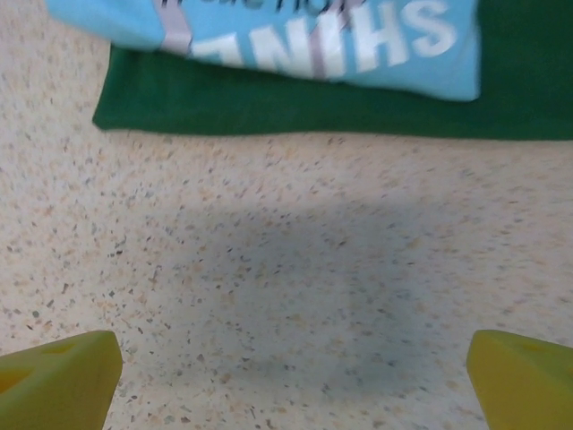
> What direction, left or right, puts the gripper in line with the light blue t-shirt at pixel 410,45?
It's right for the light blue t-shirt at pixel 410,45.
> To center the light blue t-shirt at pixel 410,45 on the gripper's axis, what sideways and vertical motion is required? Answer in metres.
To line the gripper up with the light blue t-shirt at pixel 410,45 in its own frame, it should move 0.065 metres to the right and 0.073 metres up.
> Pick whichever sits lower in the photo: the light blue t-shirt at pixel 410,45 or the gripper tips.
The gripper tips are lower in the photo.
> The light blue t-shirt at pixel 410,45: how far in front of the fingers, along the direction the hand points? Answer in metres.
0.143 metres.
